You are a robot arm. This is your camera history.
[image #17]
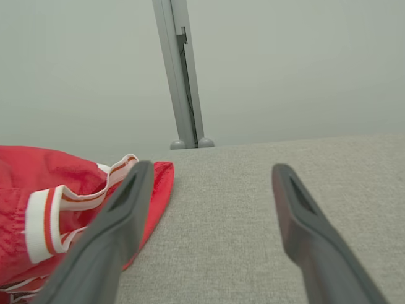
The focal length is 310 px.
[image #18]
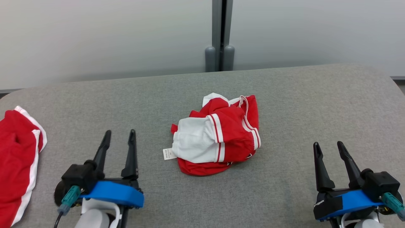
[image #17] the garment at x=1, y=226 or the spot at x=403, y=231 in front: the garment at x=1, y=226
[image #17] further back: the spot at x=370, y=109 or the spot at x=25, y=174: the spot at x=370, y=109
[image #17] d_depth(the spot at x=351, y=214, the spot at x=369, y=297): 205 mm
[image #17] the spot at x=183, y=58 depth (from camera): 670 mm
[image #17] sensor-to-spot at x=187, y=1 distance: 597 mm
